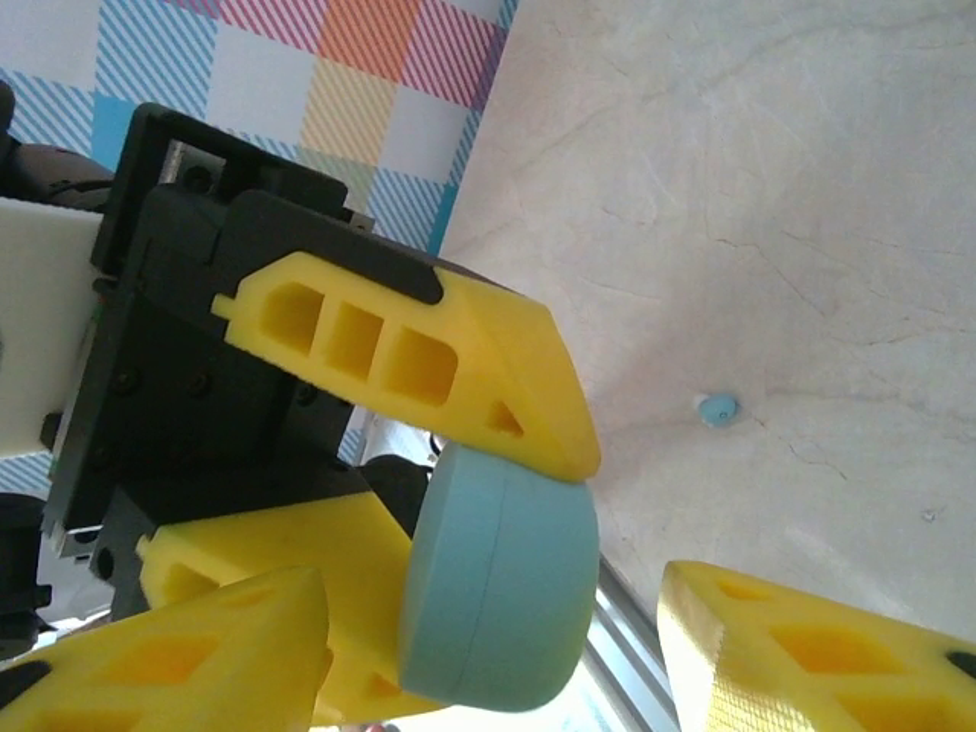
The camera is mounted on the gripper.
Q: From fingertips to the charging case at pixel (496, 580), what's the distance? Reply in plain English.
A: The charging case at pixel (496, 580) lies roughly 14 mm from the fingertips.
